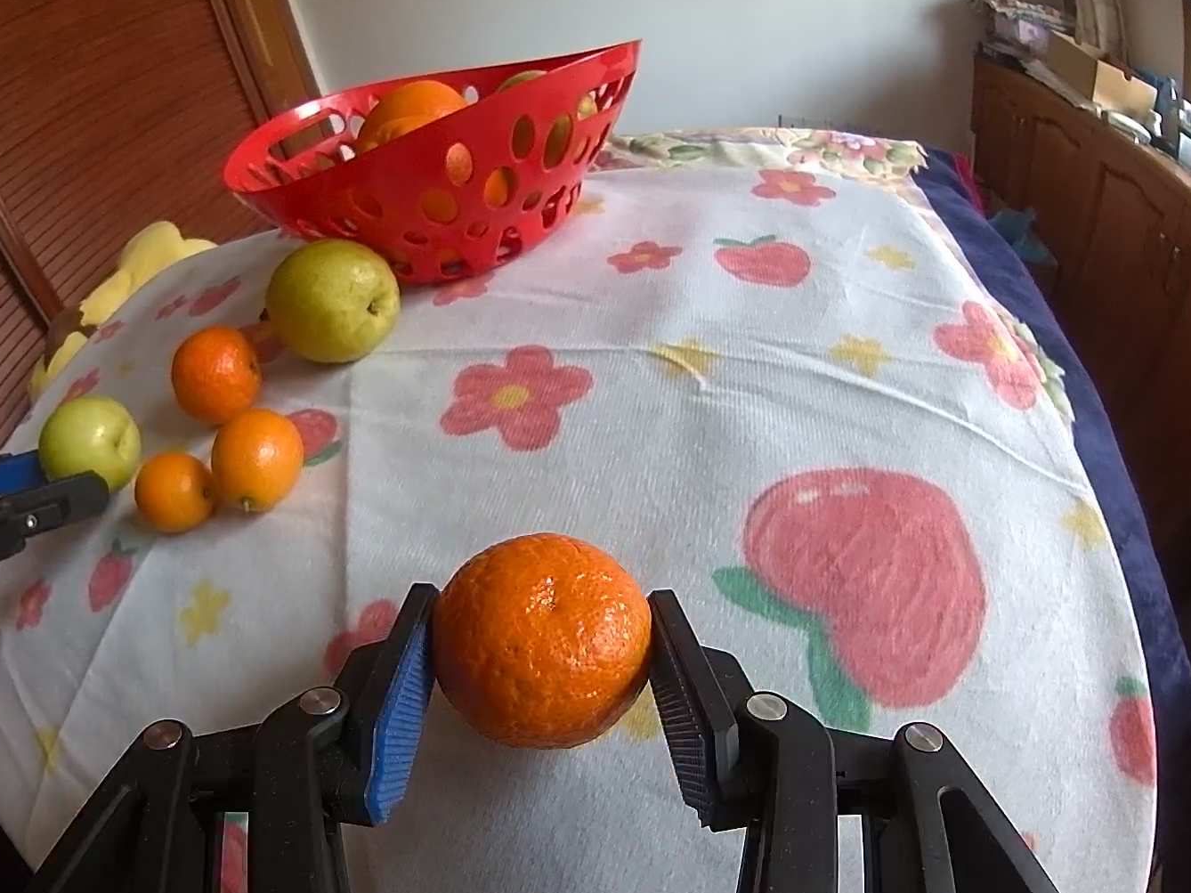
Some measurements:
How wide must the gripper open to fit around the orange?
(A) 0.4 inches
(B) 1.7 inches
(C) 0.8 inches
-> B
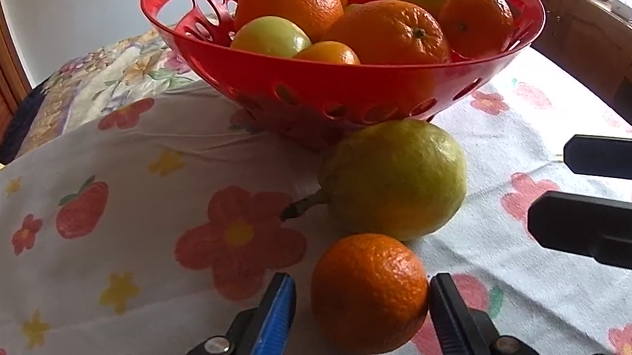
How wide must the gripper open to fit around the small orange?
(A) 0.4 inches
(B) 0.2 inches
(C) 0.8 inches
(D) 1.6 inches
-> D
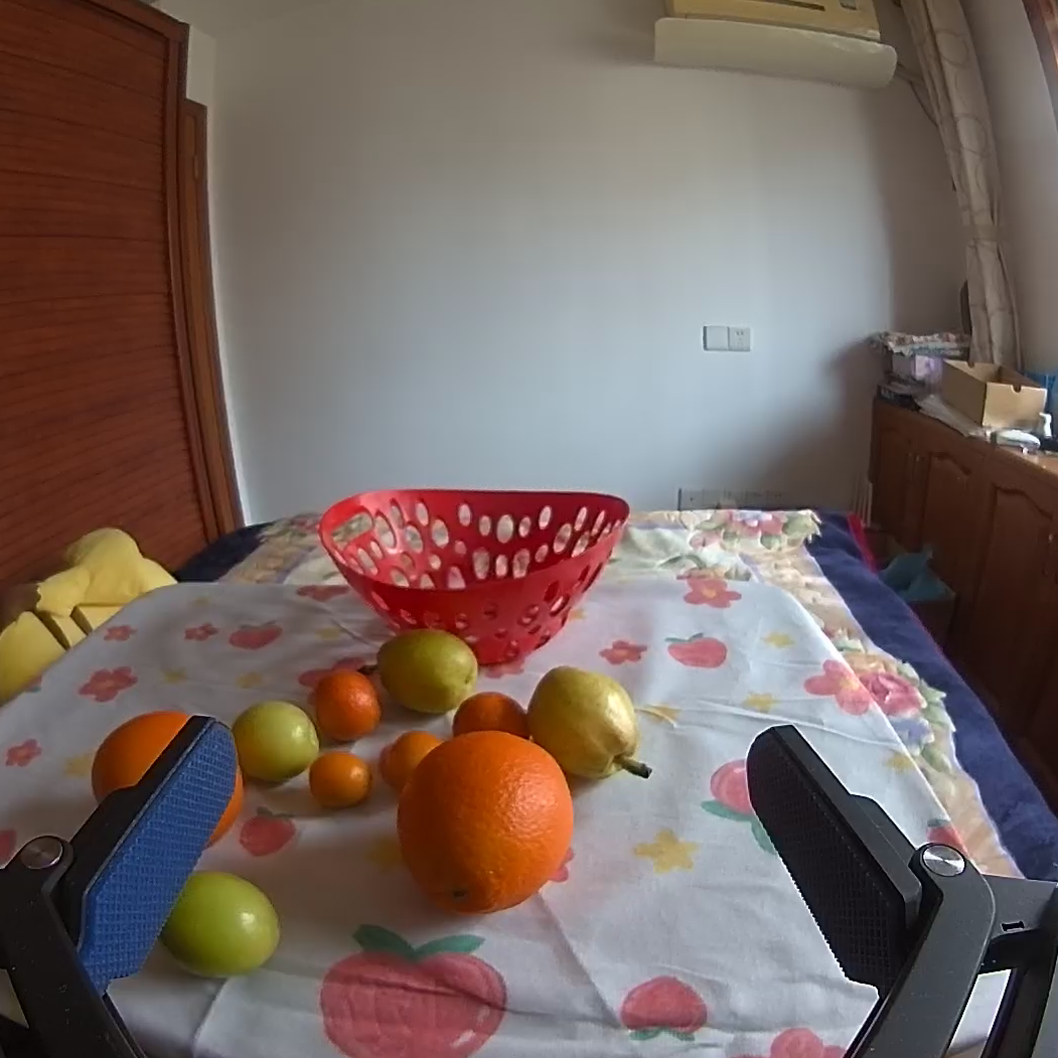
How wide must the gripper open to fit around the pear?
(A) 6.4 inches
(B) 3.9 inches
(C) 10.6 inches
(D) 2.4 inches
-> D
